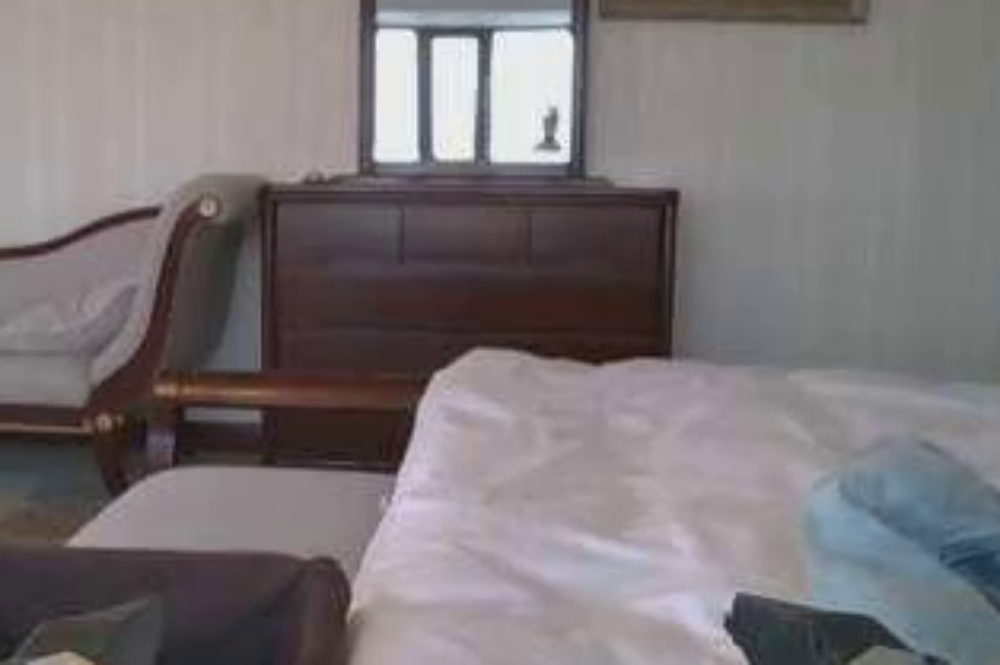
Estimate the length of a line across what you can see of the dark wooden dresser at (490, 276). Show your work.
Physical span: about 113.9 cm
Edges: (265, 276), (673, 276)
Span in pixels = 673 - 265 = 408 px
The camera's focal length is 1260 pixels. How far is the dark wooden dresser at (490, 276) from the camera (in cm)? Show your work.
Distance = focal length * physical span / span in pixels = 1260 * 113.9 / 408 = 351.8 cm
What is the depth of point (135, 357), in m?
3.344
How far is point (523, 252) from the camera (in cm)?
351.1
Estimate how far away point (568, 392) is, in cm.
178.9
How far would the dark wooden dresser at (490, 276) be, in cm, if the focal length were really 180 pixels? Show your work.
Distance = focal length * physical span / span in pixels = 180 * 113.9 / 408 = 50.2 cm
